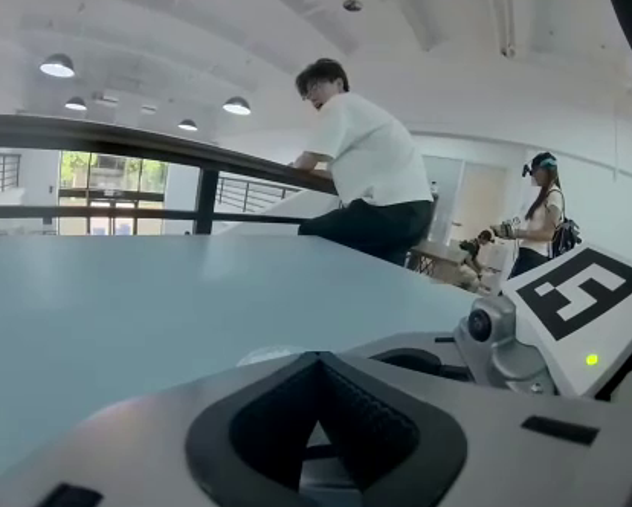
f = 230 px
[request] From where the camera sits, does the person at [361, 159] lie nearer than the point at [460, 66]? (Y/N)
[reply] Y
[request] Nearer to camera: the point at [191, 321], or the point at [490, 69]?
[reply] It's the point at [191, 321].
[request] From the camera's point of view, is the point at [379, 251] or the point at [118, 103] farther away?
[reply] The point at [118, 103] is further.
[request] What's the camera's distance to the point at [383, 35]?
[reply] Looks like 2.64 m.
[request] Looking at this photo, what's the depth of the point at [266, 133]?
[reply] I'd say 4.72 m.
